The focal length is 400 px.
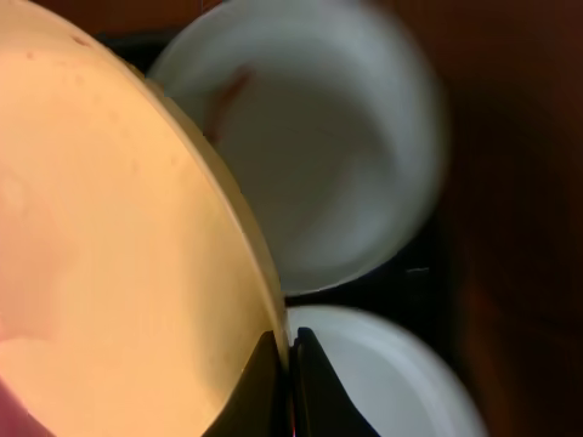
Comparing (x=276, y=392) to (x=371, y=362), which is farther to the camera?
(x=371, y=362)

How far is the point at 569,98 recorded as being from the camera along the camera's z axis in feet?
0.937

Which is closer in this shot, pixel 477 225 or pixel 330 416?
pixel 330 416

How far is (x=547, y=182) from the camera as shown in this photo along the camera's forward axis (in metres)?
0.278

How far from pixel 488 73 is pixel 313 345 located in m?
0.275

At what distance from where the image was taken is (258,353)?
0.079 meters

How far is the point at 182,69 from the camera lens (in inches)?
9.39

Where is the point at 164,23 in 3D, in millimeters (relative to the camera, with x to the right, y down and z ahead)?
(-89, -136, 269)

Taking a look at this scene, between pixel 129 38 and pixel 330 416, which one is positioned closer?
pixel 330 416

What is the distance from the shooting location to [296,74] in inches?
9.85

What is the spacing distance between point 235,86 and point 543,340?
0.262 metres

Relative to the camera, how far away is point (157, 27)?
0.881 ft

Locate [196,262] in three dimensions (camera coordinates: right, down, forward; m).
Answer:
(-0.023, 0.011, 0.094)

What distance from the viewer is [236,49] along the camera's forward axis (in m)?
0.245

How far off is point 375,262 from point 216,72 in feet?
0.508

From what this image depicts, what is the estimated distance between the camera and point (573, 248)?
10.78 inches

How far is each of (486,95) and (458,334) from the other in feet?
0.547
